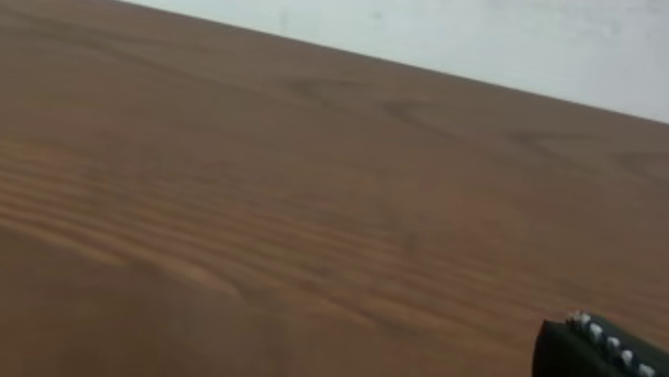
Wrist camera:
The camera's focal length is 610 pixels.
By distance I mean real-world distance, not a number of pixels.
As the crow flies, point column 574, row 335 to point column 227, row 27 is 21.7 inches.
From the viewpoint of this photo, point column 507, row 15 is 23.2 inches away.
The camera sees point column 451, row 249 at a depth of 15.7 inches.
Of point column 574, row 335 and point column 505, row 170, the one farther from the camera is point column 505, row 170.
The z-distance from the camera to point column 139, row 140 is 16.2 inches.
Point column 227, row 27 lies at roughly 23.4 inches from the camera.
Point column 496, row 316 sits 14.2 inches from the camera.
